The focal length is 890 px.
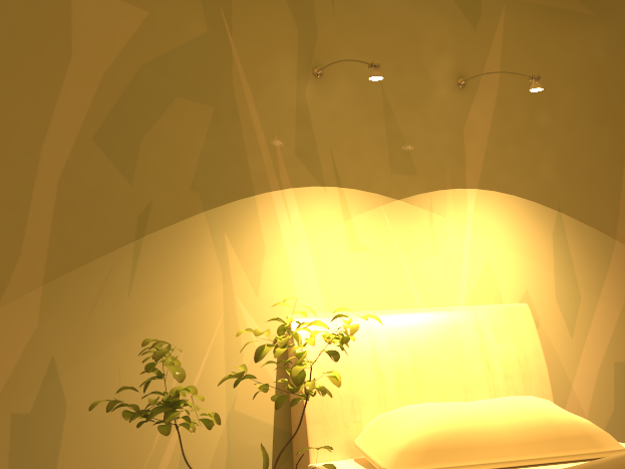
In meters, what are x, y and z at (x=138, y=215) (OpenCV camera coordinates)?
(-0.59, -0.06, 3.08)

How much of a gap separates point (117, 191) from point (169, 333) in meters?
0.51

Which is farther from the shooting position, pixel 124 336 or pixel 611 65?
pixel 611 65

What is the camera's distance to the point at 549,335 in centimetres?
362

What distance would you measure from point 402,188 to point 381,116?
0.93 feet

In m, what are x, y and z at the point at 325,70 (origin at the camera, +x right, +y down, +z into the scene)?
(0.05, -0.61, 3.39)

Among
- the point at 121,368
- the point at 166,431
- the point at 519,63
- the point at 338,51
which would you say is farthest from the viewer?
the point at 519,63

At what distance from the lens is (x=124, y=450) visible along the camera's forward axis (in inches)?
117

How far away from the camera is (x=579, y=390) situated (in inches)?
143

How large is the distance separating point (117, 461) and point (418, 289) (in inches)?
50.1

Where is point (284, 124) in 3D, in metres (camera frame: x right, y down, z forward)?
(-0.10, -0.40, 3.31)

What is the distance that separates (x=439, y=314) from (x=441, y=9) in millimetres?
1229

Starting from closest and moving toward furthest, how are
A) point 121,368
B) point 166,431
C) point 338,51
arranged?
point 166,431, point 121,368, point 338,51

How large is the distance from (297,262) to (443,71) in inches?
39.3

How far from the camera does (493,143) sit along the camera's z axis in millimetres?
3618

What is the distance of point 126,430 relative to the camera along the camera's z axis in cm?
299

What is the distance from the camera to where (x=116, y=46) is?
313 centimetres

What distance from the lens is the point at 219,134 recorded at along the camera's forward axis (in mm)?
3216

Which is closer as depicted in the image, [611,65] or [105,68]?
[105,68]

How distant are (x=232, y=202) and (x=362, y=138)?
58 cm

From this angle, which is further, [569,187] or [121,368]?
[569,187]

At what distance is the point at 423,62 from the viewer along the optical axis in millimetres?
3544

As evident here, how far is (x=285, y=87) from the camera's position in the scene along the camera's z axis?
131 inches
